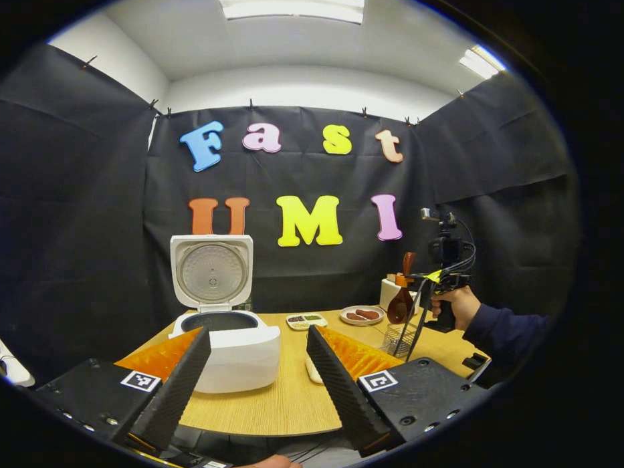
Measured from the camera, pixel (91, 203) is 48.1 cm away.
Of pixel (219, 251) and pixel (386, 233), the one in front from the camera's view is pixel (219, 251).
Ranking pixel (182, 102) and pixel (202, 247) by depth, the farther comes out as pixel (182, 102).
The distance separating pixel (219, 251) and pixel (182, 102) is roughly 156.5 cm.
As the crow flies, pixel (386, 233) to pixel (365, 244) is 14.2 cm.
Along the camera's viewing axis, pixel (365, 244) is 110.5 cm out.
